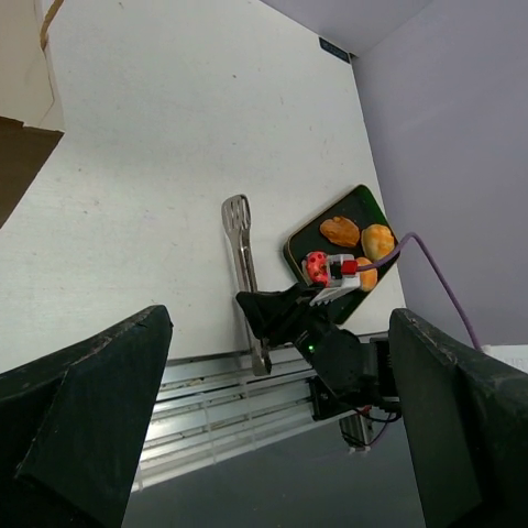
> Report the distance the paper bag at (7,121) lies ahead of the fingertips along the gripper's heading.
13.2 centimetres
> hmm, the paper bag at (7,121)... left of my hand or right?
left
